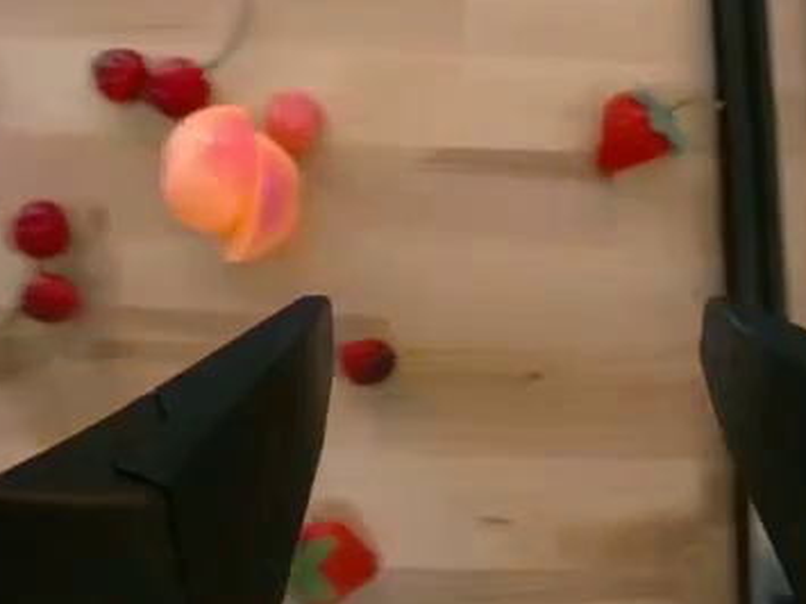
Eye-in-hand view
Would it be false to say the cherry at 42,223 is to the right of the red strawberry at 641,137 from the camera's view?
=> yes
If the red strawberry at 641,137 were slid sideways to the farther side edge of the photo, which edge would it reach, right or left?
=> left
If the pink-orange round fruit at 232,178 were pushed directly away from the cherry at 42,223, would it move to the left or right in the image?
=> right
